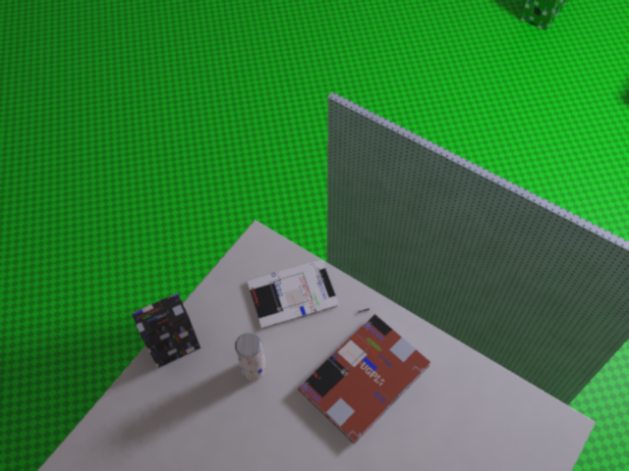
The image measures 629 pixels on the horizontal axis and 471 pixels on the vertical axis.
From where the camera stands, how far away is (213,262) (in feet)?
8.666

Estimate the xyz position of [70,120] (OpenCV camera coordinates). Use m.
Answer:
(-1.020, -0.482, 3.005)

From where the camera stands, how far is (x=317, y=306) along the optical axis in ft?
5.220

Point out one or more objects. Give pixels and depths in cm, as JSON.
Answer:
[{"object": "box", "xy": [166, 330], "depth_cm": 141.4}, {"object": "book", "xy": [292, 293], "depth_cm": 160.8}]

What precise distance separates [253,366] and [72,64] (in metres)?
2.218

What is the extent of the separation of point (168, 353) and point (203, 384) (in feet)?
0.323

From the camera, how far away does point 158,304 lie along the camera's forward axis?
56.08 inches

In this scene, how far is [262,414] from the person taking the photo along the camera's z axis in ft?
4.842

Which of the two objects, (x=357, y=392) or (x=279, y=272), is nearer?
(x=357, y=392)

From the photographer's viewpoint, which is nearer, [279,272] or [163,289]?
[279,272]

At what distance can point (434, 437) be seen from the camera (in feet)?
4.749

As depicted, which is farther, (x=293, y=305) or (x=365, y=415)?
(x=293, y=305)

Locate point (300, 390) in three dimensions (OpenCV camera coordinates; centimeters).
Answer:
(-3.0, 32.2, 149.8)

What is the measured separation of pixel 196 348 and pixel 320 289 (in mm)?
303

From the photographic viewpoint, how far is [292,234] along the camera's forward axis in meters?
2.701

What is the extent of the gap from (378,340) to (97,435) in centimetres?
61.0

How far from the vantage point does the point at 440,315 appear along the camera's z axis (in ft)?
7.389

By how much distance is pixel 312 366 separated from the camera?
60.19 inches
